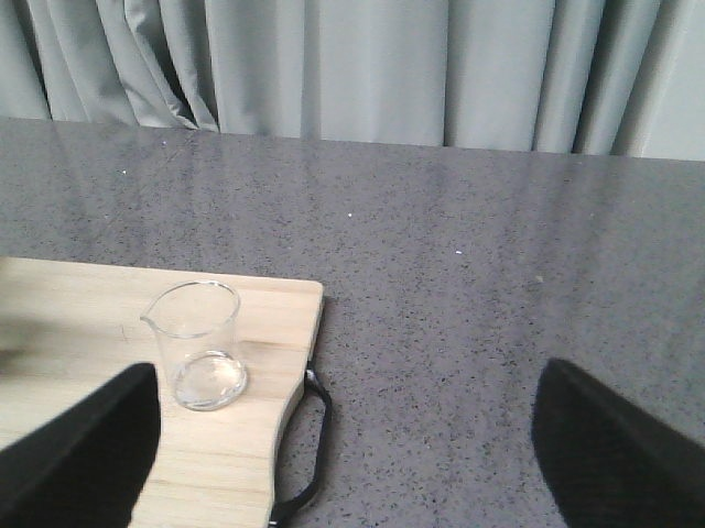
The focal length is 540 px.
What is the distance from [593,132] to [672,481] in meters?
0.677

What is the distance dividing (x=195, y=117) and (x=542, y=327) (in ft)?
1.682

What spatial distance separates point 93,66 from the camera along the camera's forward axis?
0.679 metres

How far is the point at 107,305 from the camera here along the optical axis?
38.8cm

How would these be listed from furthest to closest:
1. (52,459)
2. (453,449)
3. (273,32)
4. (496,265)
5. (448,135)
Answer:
(448,135)
(273,32)
(496,265)
(453,449)
(52,459)

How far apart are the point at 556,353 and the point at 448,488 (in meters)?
0.139

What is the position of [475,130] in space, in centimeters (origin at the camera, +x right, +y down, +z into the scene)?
(15.0, -15.5, 68.5)

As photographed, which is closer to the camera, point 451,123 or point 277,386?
point 277,386

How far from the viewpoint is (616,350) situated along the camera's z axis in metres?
0.386

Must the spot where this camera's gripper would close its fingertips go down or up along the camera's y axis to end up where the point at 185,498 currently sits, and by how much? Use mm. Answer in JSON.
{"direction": "down", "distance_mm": 89}

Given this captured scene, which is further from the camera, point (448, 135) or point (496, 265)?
point (448, 135)

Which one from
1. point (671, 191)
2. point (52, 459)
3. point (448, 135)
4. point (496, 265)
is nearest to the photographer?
point (52, 459)

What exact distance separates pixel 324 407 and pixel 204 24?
505 mm

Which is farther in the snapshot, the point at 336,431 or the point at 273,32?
the point at 273,32

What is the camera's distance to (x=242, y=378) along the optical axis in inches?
12.90

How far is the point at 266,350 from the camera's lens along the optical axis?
1.159 ft

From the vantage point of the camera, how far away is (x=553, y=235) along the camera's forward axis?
1.685ft

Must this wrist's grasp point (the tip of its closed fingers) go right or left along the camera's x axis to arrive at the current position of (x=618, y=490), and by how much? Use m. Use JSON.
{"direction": "right", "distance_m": 0.036}

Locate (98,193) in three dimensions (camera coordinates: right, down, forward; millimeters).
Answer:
(-267, -61, 562)

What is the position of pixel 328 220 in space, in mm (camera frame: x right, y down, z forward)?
(-27, -31, 530)

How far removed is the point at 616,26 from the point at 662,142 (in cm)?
15.3

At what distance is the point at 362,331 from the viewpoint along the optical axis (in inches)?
15.57

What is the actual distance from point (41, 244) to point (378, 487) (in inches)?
14.56

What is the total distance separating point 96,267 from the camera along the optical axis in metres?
0.424

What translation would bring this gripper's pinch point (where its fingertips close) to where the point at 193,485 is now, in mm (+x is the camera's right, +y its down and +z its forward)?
(-82, 85, 155)

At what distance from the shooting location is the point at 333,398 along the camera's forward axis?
343 mm

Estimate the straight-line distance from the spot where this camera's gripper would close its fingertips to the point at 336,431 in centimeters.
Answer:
21.8
